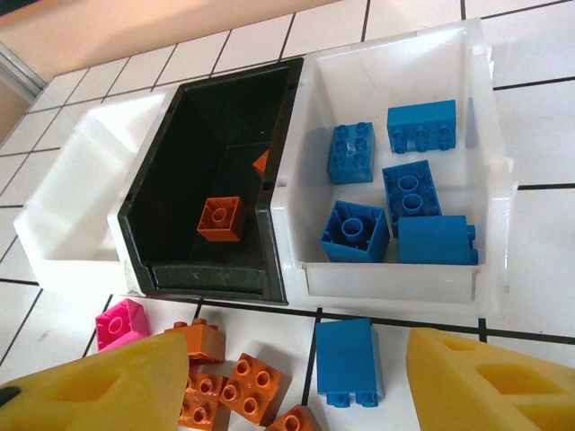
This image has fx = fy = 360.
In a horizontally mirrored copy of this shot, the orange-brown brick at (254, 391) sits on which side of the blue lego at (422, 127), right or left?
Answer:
right
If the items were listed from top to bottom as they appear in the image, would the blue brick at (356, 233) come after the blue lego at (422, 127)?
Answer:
yes
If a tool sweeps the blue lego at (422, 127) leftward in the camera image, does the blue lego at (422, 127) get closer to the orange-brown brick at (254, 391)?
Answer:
yes
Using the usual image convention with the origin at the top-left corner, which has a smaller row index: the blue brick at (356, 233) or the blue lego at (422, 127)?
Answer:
the blue lego
